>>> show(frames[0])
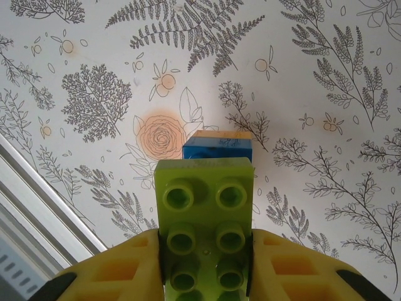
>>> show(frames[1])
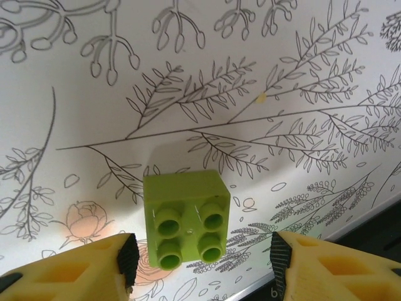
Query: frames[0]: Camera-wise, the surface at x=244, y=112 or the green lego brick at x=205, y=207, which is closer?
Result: green lego brick at x=205, y=207
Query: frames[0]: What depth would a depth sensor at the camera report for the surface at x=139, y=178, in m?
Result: 0.205
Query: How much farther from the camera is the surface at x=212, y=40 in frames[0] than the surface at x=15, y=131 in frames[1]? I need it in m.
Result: 0.085
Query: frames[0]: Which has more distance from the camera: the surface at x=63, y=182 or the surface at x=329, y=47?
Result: surface at x=63, y=182
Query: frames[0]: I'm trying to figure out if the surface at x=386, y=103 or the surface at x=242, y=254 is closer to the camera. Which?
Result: surface at x=242, y=254
